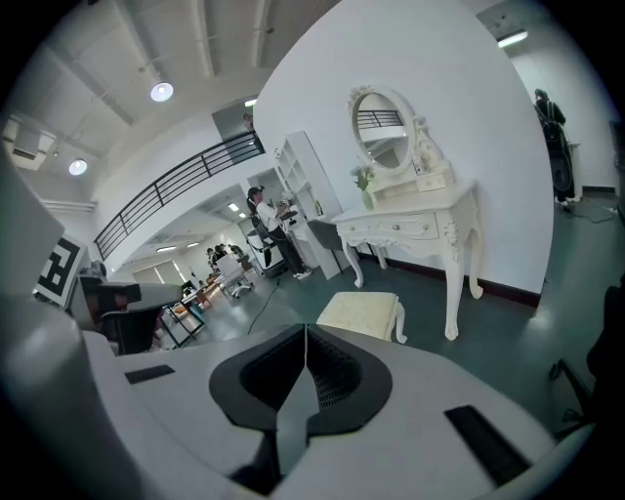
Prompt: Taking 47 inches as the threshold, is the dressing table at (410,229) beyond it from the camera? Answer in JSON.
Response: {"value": false}

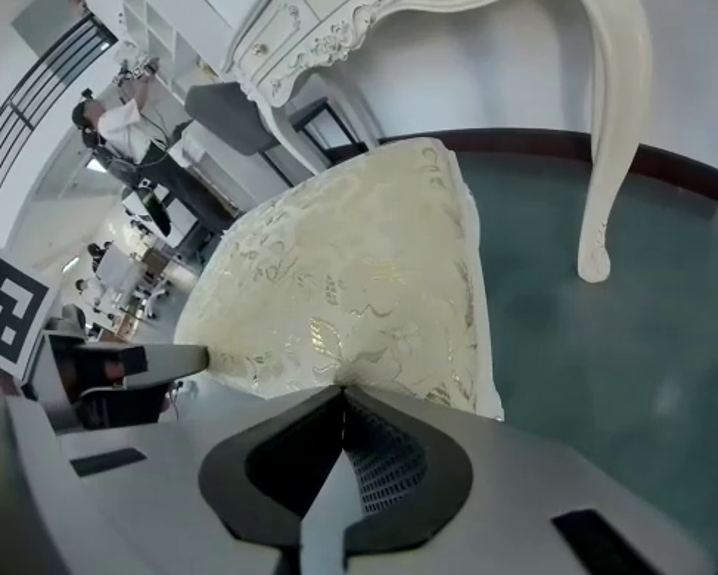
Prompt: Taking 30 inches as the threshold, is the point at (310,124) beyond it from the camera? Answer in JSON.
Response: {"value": true}

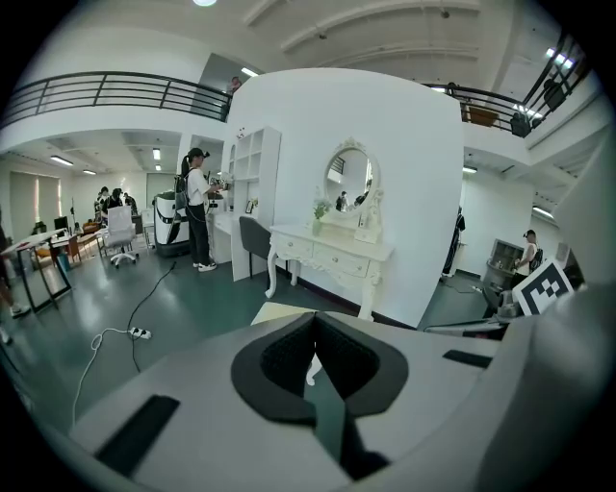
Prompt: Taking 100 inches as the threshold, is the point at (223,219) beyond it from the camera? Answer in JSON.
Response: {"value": false}

